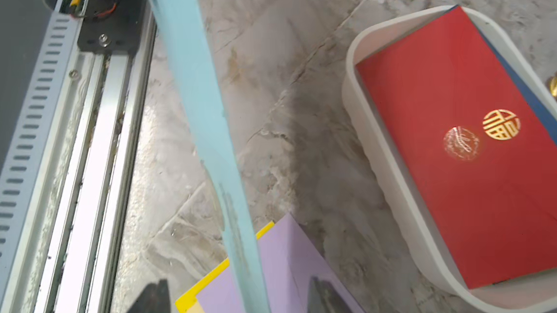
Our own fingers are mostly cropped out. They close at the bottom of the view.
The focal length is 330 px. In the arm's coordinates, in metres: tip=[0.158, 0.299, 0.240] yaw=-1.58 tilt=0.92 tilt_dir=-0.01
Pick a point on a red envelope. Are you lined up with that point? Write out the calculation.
Red envelope: pixel (520, 219)
Going straight down, the gripper lands at: (240, 297)
Offset right in the picture ≈ 0.234 m
Offset up in the picture ≈ 0.051 m
Picture right, in the arm's axes = (cos(yaw), sin(yaw)) = (cos(-1.58), sin(-1.58)) = (-0.009, -1.000)
Picture up, in the arm's axes = (-sin(yaw), cos(yaw)) = (1.000, -0.009)
Move = offset right · picture right + offset up · picture up = 0.234 · (-0.009, -1.000) + 0.051 · (1.000, -0.009) = (0.049, -0.234) m
Goal = tip + move = (0.158, 0.299) + (0.049, -0.234) = (0.207, 0.065) m
Length of the move = √(0.049² + (-0.234)²) = 0.239 m
Lined up (within 0.02 m)? 0.239 ≥ 0.02, so no
